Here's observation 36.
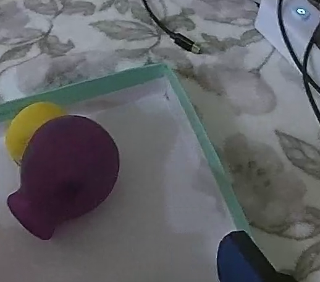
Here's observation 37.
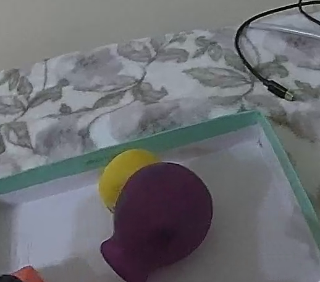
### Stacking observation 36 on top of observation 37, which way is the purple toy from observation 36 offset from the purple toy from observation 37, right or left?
left

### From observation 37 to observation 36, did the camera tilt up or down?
down

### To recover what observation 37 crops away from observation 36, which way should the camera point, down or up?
down

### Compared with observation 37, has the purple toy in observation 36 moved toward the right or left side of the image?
left

